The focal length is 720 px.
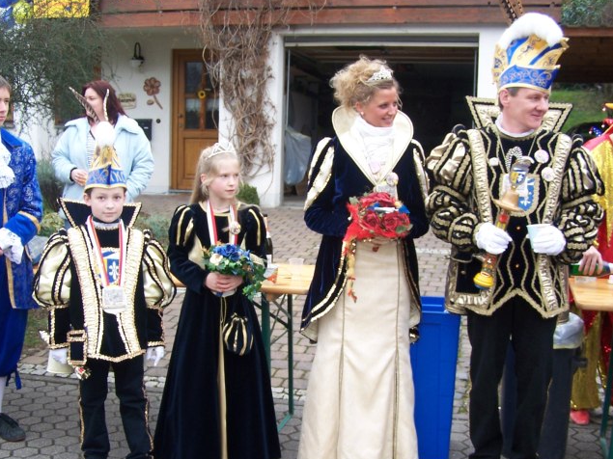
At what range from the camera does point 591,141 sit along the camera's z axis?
478 centimetres

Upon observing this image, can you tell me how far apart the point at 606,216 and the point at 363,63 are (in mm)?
1996

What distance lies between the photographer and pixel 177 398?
3.70m

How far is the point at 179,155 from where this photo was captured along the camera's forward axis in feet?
48.3

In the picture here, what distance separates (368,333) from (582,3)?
15.4 meters

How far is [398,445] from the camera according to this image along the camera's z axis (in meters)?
3.71

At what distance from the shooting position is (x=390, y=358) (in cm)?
365

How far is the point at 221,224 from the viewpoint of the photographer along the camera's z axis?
3.69 meters

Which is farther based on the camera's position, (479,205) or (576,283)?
(576,283)

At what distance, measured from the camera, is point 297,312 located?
265 inches

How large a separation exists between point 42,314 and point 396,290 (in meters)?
4.17

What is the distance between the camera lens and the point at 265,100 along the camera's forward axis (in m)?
12.9

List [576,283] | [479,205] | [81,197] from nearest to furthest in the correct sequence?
[479,205] < [576,283] < [81,197]

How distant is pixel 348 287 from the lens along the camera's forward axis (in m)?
3.63

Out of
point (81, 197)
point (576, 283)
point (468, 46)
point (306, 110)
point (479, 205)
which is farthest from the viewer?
point (306, 110)

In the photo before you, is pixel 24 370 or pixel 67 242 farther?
pixel 24 370

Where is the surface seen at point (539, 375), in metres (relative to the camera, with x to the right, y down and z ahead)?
(1.12, 0.70, 3.48)

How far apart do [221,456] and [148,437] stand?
39 centimetres

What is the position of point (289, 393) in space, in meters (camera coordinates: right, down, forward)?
(-0.11, 1.04, 4.56)

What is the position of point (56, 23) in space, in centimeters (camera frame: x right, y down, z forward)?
(-329, -271, 956)

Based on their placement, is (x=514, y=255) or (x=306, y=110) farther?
(x=306, y=110)

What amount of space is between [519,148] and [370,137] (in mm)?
728

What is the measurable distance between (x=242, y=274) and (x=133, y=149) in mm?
1976
